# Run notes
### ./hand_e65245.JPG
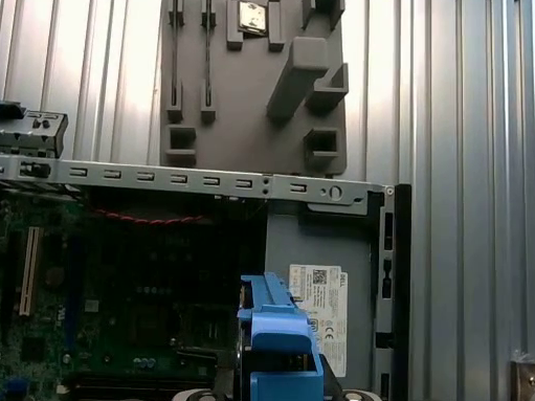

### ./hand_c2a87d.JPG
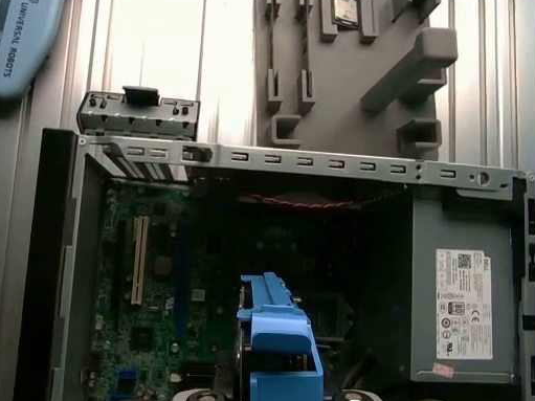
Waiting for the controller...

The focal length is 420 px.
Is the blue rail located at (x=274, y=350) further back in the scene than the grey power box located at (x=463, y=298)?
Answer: No
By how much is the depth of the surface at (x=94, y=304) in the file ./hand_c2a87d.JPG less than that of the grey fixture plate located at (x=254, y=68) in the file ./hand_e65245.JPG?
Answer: 7.5 cm
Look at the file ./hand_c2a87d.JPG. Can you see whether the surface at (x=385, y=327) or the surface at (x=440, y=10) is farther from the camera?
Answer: The surface at (x=440, y=10)
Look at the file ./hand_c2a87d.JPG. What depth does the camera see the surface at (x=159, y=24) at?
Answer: About 46.1 cm
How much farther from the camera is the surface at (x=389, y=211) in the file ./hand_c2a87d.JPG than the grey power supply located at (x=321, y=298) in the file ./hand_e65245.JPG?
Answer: 5.2 cm
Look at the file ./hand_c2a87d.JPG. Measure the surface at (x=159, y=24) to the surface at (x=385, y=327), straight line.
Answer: About 39.0 cm
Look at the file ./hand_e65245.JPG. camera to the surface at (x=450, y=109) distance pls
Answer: About 51.2 cm
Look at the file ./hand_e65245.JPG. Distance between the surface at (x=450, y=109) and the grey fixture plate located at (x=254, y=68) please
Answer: About 24.4 cm
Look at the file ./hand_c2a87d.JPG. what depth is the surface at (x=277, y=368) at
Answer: About 12.2 cm
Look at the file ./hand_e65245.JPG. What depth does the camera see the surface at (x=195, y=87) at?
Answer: About 45.5 cm
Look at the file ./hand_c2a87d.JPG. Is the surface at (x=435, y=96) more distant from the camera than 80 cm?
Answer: No
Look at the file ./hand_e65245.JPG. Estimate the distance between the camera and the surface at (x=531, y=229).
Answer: About 50.5 cm
